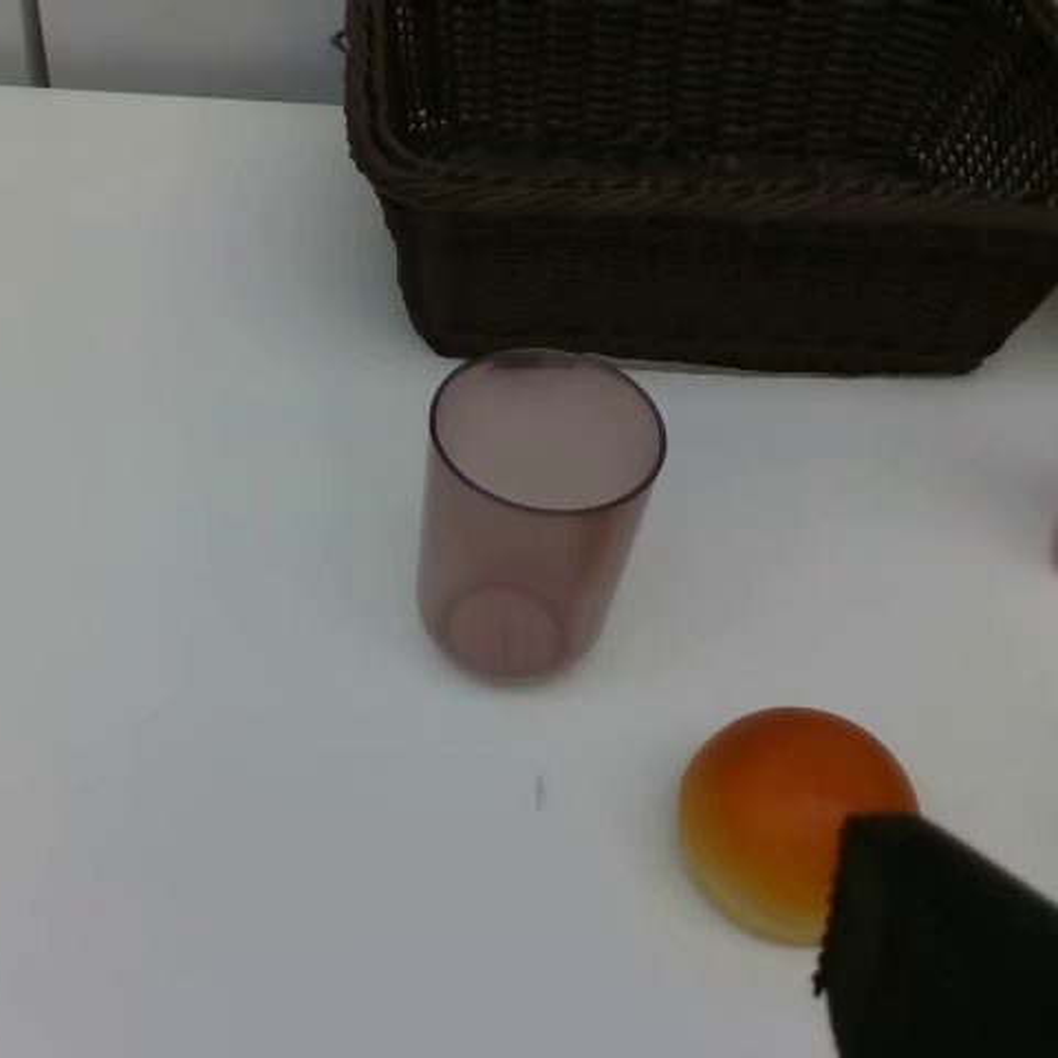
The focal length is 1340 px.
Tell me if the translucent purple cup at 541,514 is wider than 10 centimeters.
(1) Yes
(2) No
2
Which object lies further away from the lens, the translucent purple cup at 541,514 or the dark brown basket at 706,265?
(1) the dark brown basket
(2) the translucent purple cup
1
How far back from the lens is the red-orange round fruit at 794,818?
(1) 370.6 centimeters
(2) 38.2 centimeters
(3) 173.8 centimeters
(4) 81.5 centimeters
2
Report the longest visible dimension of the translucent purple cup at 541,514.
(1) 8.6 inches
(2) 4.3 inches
2
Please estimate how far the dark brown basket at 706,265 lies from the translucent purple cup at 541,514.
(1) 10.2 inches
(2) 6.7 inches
2
